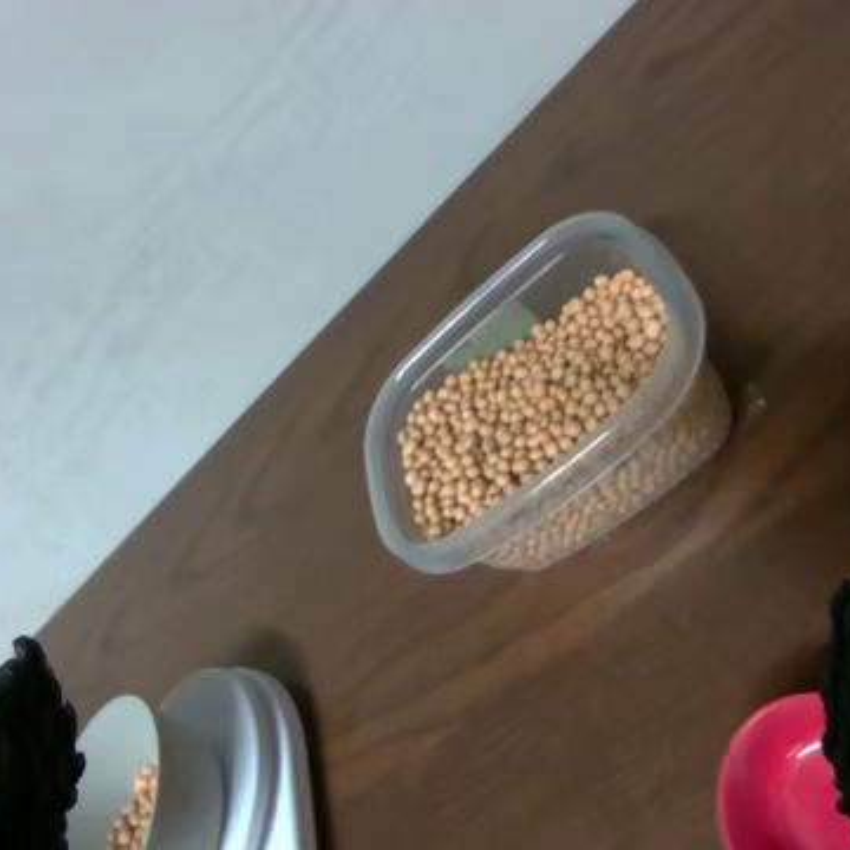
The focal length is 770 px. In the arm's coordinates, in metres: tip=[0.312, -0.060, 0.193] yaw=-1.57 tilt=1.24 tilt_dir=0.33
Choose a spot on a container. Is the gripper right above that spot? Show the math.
Container: pixel (659, 435)
Spot straight below the gripper: right of the image
Offset right in the image ≈ -0.025 m
Offset up in the image ≈ 0.143 m
Image right, in the arm's axes = (cos(yaw), sin(yaw)) = (cos(-1.57), sin(-1.57)) = (0.001, -1.000)
Image up, in the arm's axes = (-sin(yaw), cos(yaw)) = (1.000, 0.001)
Move = offset right * image right + offset up * image up = -0.025 * (0.001, -1.000) + 0.143 * (1.000, 0.001) = (0.143, 0.025) m
Goal = tip + move = (0.312, -0.060) + (0.143, 0.025) = (0.455, -0.035) m
Length of the move = sqrt(0.143^2 + 0.025^2) = 0.145 m
Lined up (within 0.02 m)? 0.145 >= 0.02, so no
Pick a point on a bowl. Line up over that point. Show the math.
Bowl: pixel (131, 740)
Spot straight below the gripper: right of the image
Offset right in the image ≈ -0.365 m
Offset up in the image ≈ 0.099 m
Image right, in the arm's axes = (cos(yaw), sin(yaw)) = (cos(-1.57), sin(-1.57)) = (0.001, -1.000)
Image up, in the arm's axes = (-sin(yaw), cos(yaw)) = (1.000, 0.001)
Move = offset right * image right + offset up * image up = -0.365 * (0.001, -1.000) + 0.099 * (1.000, 0.001) = (0.099, 0.365) m
Goal = tip + move = (0.312, -0.060) + (0.099, 0.365) = (0.411, 0.305) m
Length of the move = sqrt(0.099^2 + 0.365^2) = 0.378 m
Already lined up (within 0.02 m)? 0.378 >= 0.02, so no
